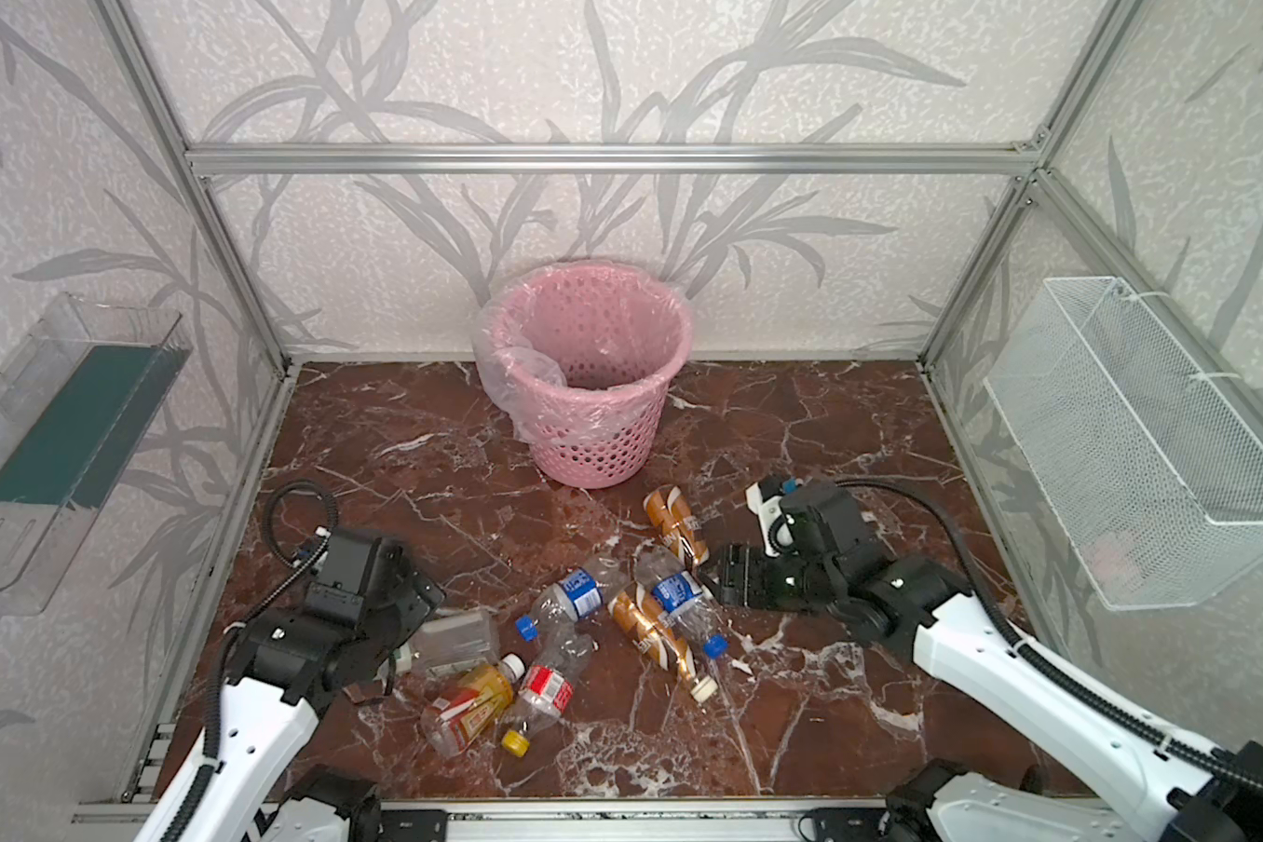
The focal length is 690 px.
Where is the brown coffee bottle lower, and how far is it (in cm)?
(631, 607), 87.3 cm
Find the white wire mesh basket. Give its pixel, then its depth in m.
(1127, 486), 0.817 m
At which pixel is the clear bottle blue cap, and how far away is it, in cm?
(577, 595), 89.0 cm
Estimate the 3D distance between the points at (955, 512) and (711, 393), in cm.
41.8
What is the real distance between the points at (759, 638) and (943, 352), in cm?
68.0
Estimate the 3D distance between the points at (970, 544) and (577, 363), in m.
0.650
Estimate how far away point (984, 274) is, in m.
1.108
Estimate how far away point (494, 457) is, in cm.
110.4
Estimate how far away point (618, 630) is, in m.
0.888
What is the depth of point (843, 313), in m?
1.228
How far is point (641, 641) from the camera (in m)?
0.864
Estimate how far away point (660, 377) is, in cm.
86.6
